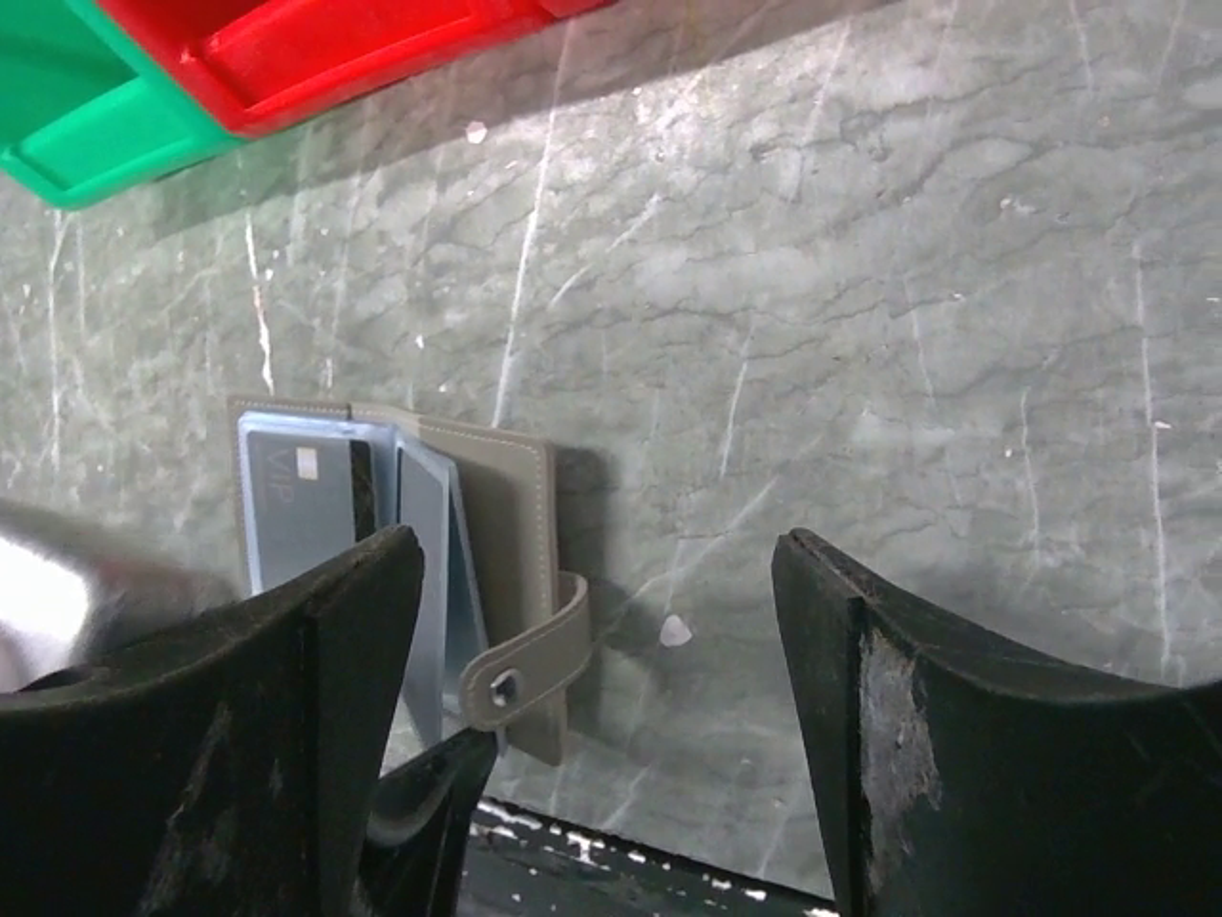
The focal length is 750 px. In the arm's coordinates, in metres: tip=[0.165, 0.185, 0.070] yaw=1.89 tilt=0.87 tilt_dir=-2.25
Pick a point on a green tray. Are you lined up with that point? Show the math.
Green tray: at (96, 123)
Spot straight below the gripper: (736, 482)
Error right in the image ~ -0.214 m
Error up in the image ~ 0.105 m
Image right, in the arm's axes = (cos(yaw), sin(yaw)) = (cos(1.89), sin(1.89)) = (-0.314, 0.949)
Image up, in the arm's axes = (-sin(yaw), cos(yaw)) = (-0.949, -0.314)
Move = error right * image right + error up * image up = -0.214 * (-0.314, 0.949) + 0.105 * (-0.949, -0.314) = (-0.032, -0.236) m
New position = tip + move = (0.165, 0.185) + (-0.032, -0.236) = (0.133, -0.051) m
Length of the move = sqrt((-0.032)**2 + (-0.236)**2) = 0.238 m
Lined up (within 0.02 m)? 0.238 >= 0.02, so no
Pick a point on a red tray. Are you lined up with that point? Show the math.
Red tray: at (264, 65)
Spot straight below the gripper: (736, 482)
Error right in the image ~ -0.129 m
Error up in the image ~ 0.112 m
Image right, in the arm's axes = (cos(yaw), sin(yaw)) = (cos(1.89), sin(1.89)) = (-0.314, 0.949)
Image up, in the arm's axes = (-sin(yaw), cos(yaw)) = (-0.949, -0.314)
Move = error right * image right + error up * image up = -0.129 * (-0.314, 0.949) + 0.112 * (-0.949, -0.314) = (-0.066, -0.158) m
New position = tip + move = (0.165, 0.185) + (-0.066, -0.158) = (0.099, 0.027) m
Length of the move = sqrt((-0.066)**2 + (-0.158)**2) = 0.171 m
Lined up (within 0.02 m)? 0.171 >= 0.02, so no
